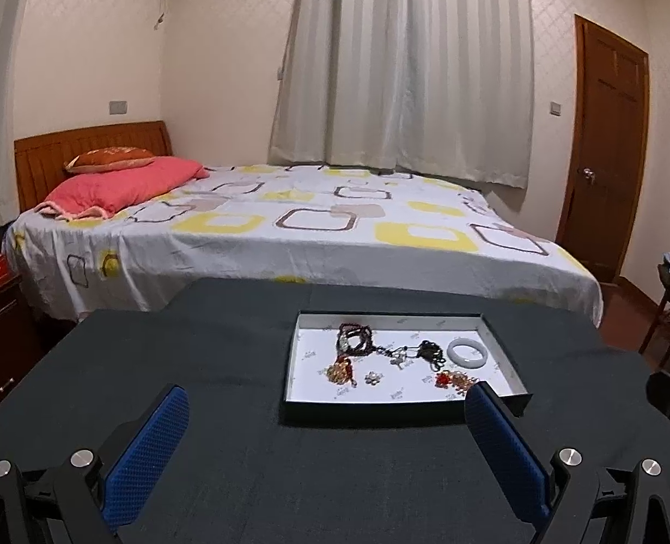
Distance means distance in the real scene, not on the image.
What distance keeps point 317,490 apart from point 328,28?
88.94 inches

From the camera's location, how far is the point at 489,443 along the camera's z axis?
0.09 meters

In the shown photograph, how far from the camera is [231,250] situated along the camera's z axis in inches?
31.53

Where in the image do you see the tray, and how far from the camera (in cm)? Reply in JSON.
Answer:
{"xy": [306, 361], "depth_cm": 48.3}

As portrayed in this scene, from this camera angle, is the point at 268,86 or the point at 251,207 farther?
the point at 268,86

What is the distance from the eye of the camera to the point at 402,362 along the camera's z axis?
48.7 cm

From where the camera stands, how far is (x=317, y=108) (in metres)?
1.93

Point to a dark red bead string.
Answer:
(355, 336)

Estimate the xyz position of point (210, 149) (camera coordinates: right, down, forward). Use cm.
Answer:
(-86.2, -86.9, 213.3)

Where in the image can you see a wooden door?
(608, 143)

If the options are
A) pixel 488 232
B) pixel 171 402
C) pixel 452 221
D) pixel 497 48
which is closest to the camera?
pixel 171 402

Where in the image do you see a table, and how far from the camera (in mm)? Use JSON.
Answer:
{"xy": [273, 486], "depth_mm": 290}

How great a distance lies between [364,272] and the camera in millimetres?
770

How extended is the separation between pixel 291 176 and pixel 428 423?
1569 millimetres

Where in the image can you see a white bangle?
(468, 351)

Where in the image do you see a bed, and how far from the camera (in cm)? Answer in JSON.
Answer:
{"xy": [273, 225], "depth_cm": 90.6}

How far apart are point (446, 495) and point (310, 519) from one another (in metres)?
0.14

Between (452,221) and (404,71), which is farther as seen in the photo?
(404,71)

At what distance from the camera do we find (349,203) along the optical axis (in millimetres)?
1184

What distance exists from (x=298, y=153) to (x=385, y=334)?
1.74 metres

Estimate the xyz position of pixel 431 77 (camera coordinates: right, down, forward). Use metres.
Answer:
(0.588, -1.190, 1.741)

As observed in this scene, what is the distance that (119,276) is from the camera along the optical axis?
2.712 feet

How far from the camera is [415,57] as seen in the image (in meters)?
1.70
